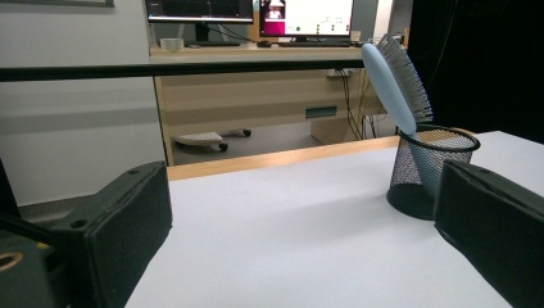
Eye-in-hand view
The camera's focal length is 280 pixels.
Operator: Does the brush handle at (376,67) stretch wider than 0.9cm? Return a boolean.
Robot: true
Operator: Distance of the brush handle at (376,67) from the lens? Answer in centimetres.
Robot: roughly 28.7cm
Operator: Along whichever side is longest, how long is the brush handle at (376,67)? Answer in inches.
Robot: roughly 4.5in
